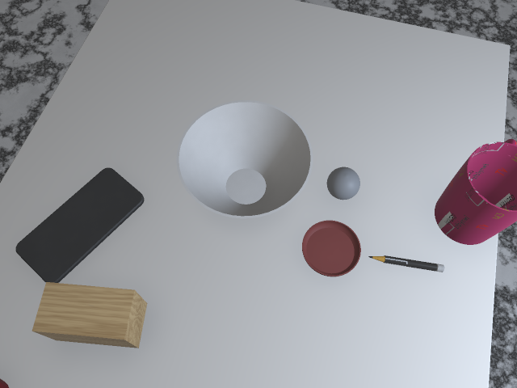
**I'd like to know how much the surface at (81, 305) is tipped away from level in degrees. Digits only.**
0

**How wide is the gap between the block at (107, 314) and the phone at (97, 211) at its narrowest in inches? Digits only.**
0.8

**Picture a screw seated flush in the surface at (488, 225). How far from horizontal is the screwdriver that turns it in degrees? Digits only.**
2

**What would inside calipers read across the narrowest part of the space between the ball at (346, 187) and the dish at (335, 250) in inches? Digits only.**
1.2

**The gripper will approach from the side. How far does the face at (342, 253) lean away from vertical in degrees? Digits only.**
90

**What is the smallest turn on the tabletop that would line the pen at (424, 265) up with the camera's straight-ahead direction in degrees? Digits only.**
81

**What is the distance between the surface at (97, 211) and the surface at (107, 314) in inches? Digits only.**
6.3

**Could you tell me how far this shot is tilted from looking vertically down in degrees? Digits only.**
26

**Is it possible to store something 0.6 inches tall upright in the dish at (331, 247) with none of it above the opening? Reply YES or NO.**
NO

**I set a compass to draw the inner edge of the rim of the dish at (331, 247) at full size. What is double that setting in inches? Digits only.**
2.8

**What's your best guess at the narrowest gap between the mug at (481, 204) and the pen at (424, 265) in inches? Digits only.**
1.6

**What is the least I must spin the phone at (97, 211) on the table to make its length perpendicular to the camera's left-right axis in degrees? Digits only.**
40

